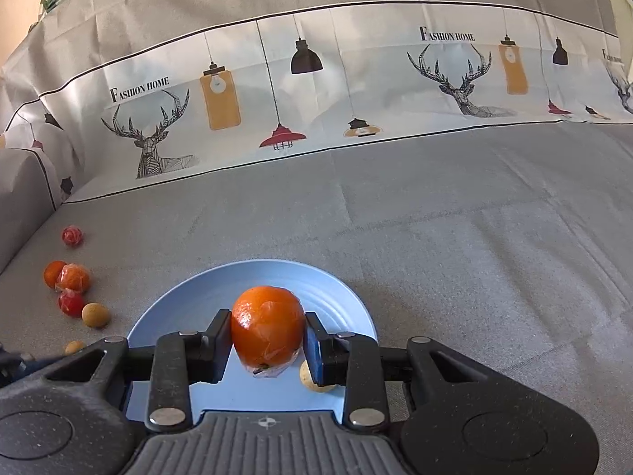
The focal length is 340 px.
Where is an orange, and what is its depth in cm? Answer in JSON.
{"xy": [268, 332], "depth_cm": 12.0}
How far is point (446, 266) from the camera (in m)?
0.281
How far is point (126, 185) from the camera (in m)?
0.575
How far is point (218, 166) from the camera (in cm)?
54.9
